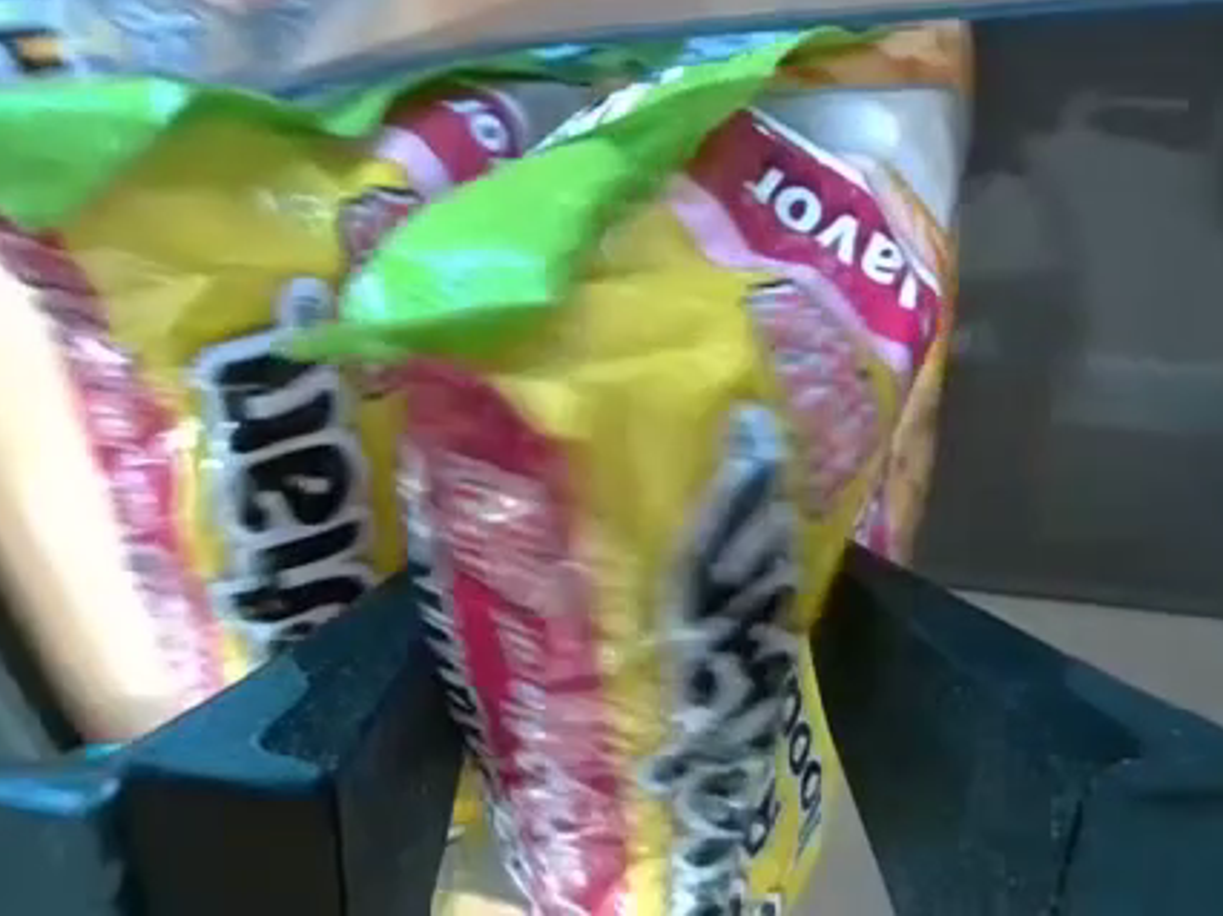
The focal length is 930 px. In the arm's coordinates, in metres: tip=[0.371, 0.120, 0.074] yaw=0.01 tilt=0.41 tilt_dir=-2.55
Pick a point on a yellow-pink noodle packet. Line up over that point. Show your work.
Yellow-pink noodle packet: at (633, 460)
Going straight down, the gripper lands at: (640, 570)
Error right in the picture ~ 0.005 m
Error up in the picture ~ 0.036 m
Picture right, in the arm's axes = (cos(yaw), sin(yaw)) = (cos(0.01), sin(0.01)) = (1.000, 0.010)
Picture up, in the arm's axes = (-sin(yaw), cos(yaw)) = (-0.010, 1.000)
Move = error right * picture right + error up * picture up = 0.005 * (1.000, 0.010) + 0.036 * (-0.010, 1.000) = (0.005, 0.036) m
New position = tip + move = (0.371, 0.120) + (0.005, 0.036) = (0.376, 0.156) m
Length of the move = sqrt(0.005**2 + 0.036**2) = 0.036 m
Lined up to begin with (within 0.02 m)? 0.036 >= 0.02, so no
